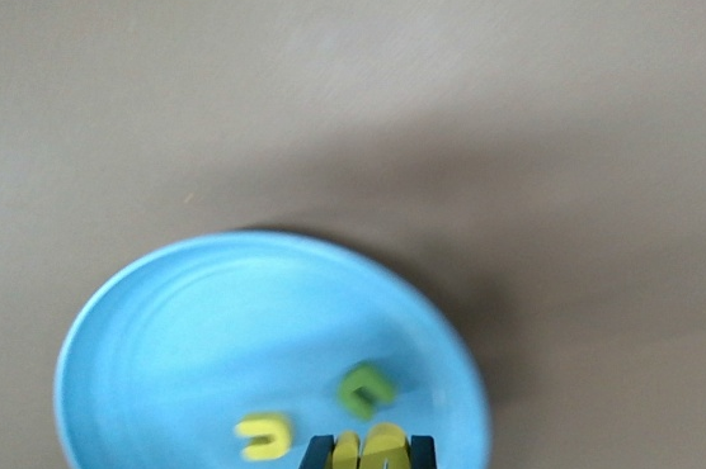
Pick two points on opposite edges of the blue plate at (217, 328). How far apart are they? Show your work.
Real size ≈ 18.5 cm
Edge pixels: (55, 398), (463, 346)
Apparent size = √((463 − 55)² + (398 − 346)²) = 411 px
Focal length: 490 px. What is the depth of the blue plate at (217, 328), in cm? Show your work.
Distance = focal length × real size ÷ apparent size = 490 × 18.5 ÷ 411 = 22.1 cm
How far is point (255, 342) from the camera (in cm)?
23.0
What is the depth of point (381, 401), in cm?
23.3
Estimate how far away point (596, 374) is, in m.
0.235
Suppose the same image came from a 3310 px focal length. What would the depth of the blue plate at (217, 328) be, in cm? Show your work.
Distance = focal length × real size ÷ apparent size = 3310 × 18.5 ÷ 411 = 149.0 cm
